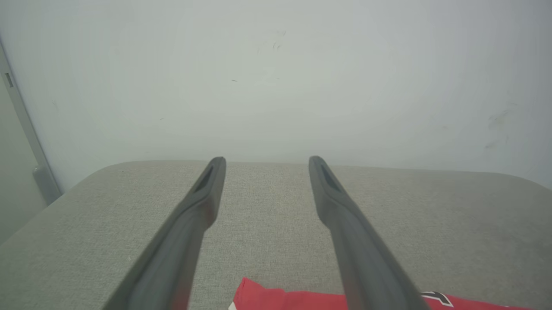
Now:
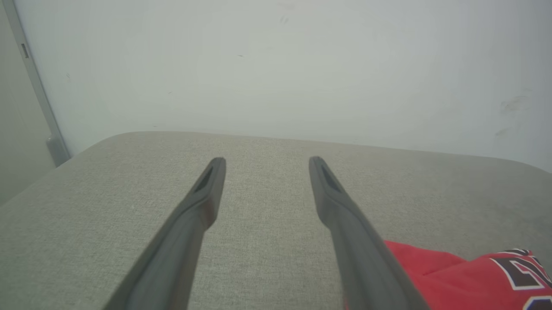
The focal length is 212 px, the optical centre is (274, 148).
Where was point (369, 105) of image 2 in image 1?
[362, 125]
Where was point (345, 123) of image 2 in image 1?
[340, 144]
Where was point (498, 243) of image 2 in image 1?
[501, 273]
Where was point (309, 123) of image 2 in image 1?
[304, 145]
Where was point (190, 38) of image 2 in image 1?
[182, 67]
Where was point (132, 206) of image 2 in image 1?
[130, 260]
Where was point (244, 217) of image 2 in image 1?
[248, 265]
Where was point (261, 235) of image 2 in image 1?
[267, 285]
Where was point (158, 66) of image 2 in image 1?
[150, 95]
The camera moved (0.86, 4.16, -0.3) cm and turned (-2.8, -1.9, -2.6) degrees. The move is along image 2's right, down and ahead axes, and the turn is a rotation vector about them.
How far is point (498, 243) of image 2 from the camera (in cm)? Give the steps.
Same point in image 1: (501, 273)
Lens distortion: too large to triangulate
Depth: about 25.3 cm
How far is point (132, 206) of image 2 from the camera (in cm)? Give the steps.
Same point in image 1: (130, 260)
Lens distortion: small
Corrected for the turn = (130, 260) rotated by (2.8, 1.9, 2.6) degrees = (139, 239)
Disparity in y = 239 - 206 = 33 px
Pixels from centre = 239 - 148 = 91 px
Depth = (focal length * move down - pixels from centre * move ahead) / disparity = (212 * 4.16 - 91 * (-0.3)) / 33 = (881.92 - (-27.3)) / 33 = 909.22 / 33 = 27.6 cm
